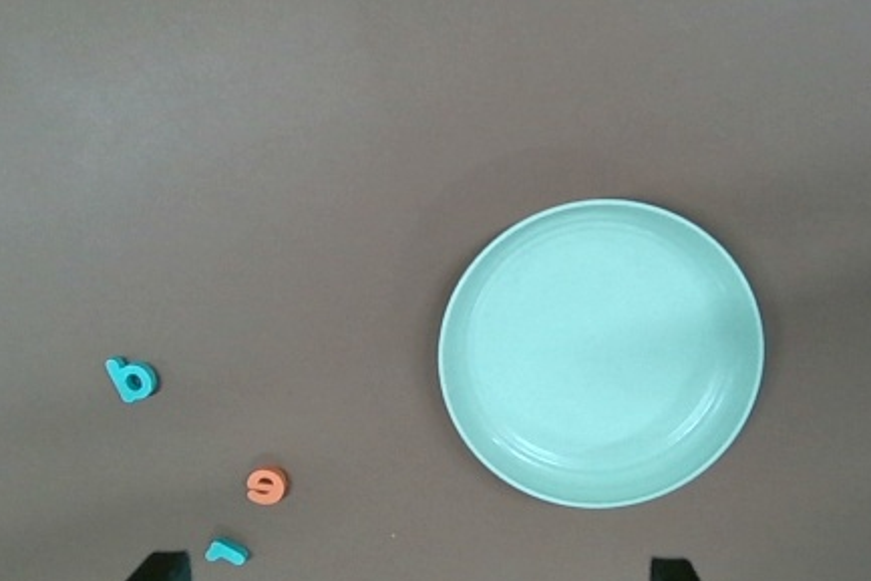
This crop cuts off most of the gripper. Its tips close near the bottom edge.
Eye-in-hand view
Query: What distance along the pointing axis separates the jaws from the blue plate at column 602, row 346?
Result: 33.4 centimeters
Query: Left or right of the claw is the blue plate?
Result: right
